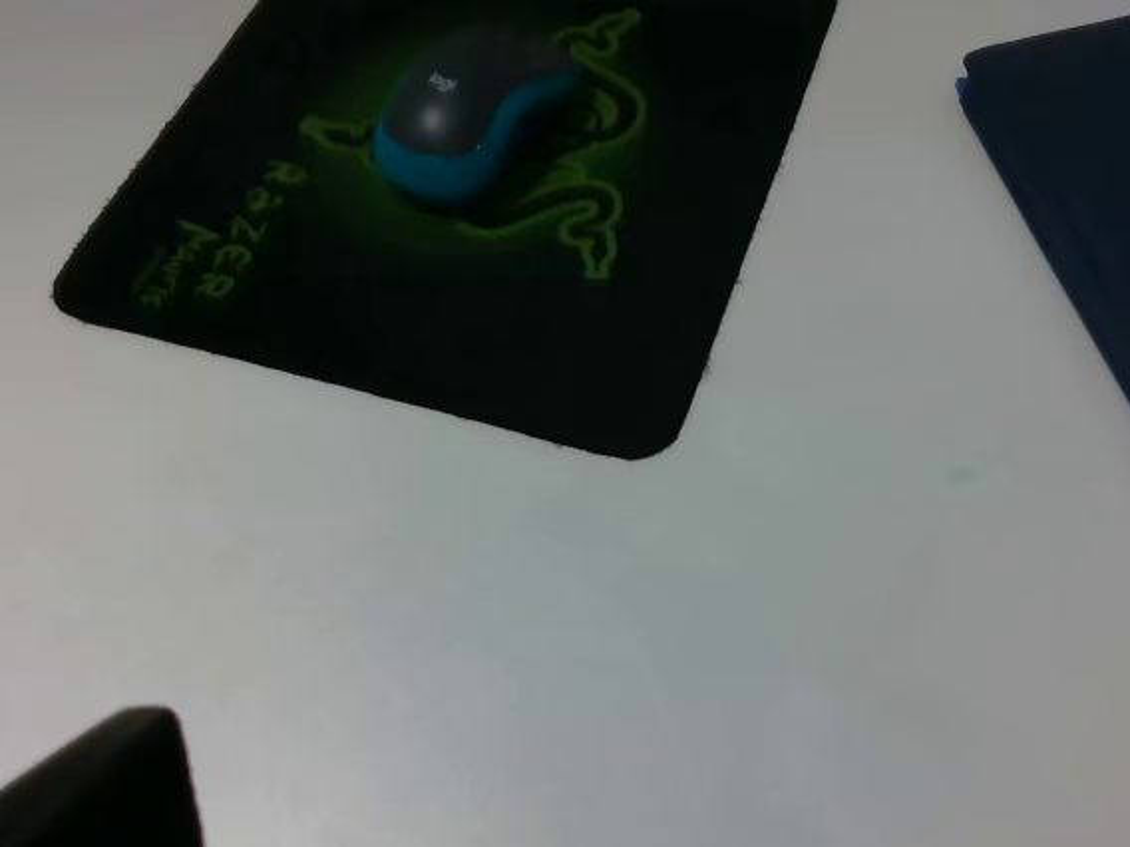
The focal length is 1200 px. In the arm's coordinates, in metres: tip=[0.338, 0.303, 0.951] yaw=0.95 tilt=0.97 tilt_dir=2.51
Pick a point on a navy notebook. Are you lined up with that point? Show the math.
Navy notebook: at (1125, 130)
Where the gripper would land if lowered straight down: below the image
Error right in the image ≈ 0.182 m
Error up in the image ≈ 0.316 m
Image right, in the arm's axes = (cos(yaw), sin(yaw)) = (cos(0.95), sin(0.95)) = (0.582, 0.813)
Image up, in the arm's axes = (-sin(yaw), cos(yaw)) = (-0.813, 0.582)
Move = error right · image right + error up · image up = 0.182 · (0.582, 0.813) + 0.316 · (-0.813, 0.582) = (-0.151, 0.332) m
Target = tip + move = (0.338, 0.303) + (-0.151, 0.332) = (0.187, 0.635) m
Distance to move = √((-0.151)² + 0.332²) = 0.365 m
Lined up (within 0.02 m)? 0.365 ≥ 0.02, so no
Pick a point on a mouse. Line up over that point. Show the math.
Mouse: at (452, 120)
Where the gripper would land if lowered straight down: below the image
Error right in the image ≈ -0.070 m
Error up in the image ≈ 0.314 m
Image right, in the arm's axes = (cos(yaw), sin(yaw)) = (cos(0.95), sin(0.95)) = (0.582, 0.813)
Image up, in the arm's axes = (-sin(yaw), cos(yaw)) = (-0.813, 0.582)
Move = error right · image right + error up · image up = -0.070 · (0.582, 0.813) + 0.314 · (-0.813, 0.582) = (-0.296, 0.126) m
Target = tip + move = (0.338, 0.303) + (-0.296, 0.126) = (0.042, 0.429) m
Distance to move = √((-0.296)² + 0.126²) = 0.322 m
Lined up before the move (within 0.02 m)? 0.322 ≥ 0.02, so no
